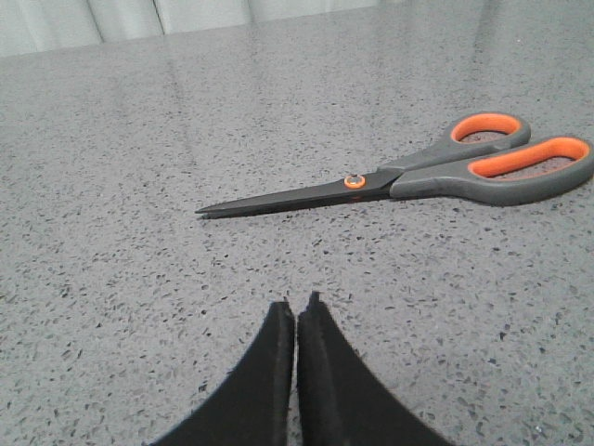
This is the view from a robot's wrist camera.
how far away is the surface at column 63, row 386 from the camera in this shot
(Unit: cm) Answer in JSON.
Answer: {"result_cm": 16}
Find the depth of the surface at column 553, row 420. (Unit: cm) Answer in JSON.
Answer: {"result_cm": 13}
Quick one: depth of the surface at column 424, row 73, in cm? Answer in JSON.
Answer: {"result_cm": 36}
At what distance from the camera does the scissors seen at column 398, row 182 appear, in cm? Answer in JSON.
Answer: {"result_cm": 23}
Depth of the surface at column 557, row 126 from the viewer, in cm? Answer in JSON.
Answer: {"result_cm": 27}
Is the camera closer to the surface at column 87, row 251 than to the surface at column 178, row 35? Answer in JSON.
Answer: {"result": true}
